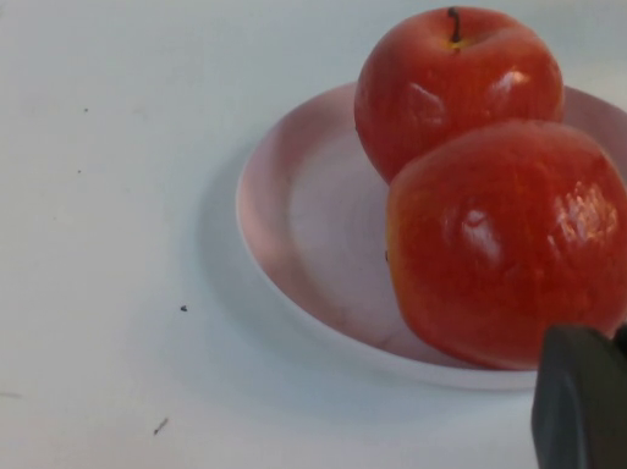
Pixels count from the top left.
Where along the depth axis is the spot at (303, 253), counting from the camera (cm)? 29.9 centimetres
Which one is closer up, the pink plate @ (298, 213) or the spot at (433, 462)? the spot at (433, 462)
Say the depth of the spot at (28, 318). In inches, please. 11.0 inches
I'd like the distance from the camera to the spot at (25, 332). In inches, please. 10.8 inches
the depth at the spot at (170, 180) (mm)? 338 millimetres
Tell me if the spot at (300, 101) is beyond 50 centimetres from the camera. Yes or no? no
